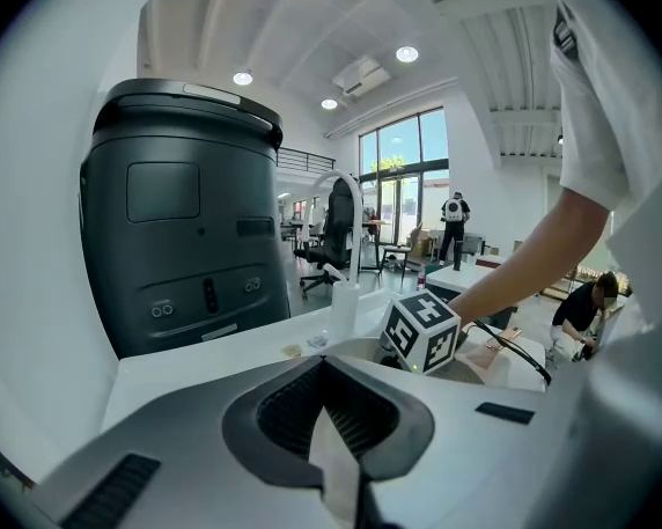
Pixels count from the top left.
[request] I need to know which of the point at (301, 159) and the point at (217, 359) is farther from the camera.
(1) the point at (301, 159)
(2) the point at (217, 359)
[reply] 1
[request] Range to the point at (373, 323)?
(1) 0.71 metres
(2) 0.41 metres
(3) 0.24 metres
[reply] 2
[request] I need the actual distance from the point at (329, 107) to the point at (373, 323), not the on-screen one.
(1) 6.36 metres
(2) 10.91 metres
(3) 18.71 metres
[reply] 1
[request] State how much farther from the camera the point at (424, 139) is than the point at (340, 197).
(1) 2.44 metres
(2) 3.82 metres
(3) 5.97 metres
(4) 9.34 metres
[reply] 1
[request] Please report the distance between the lens and the point at (329, 107).
(1) 2.24 metres
(2) 16.23 metres
(3) 4.33 metres
(4) 8.38 metres
[reply] 3
[request] Please report the distance between the lens and the point at (402, 123).
(1) 4.13 metres
(2) 2.16 metres
(3) 7.88 metres
[reply] 1
[request] need distance the point at (301, 159) to the point at (340, 197)
(1) 4.99 metres
(2) 29.61 metres
(3) 16.36 metres
(4) 9.04 metres
[reply] 1
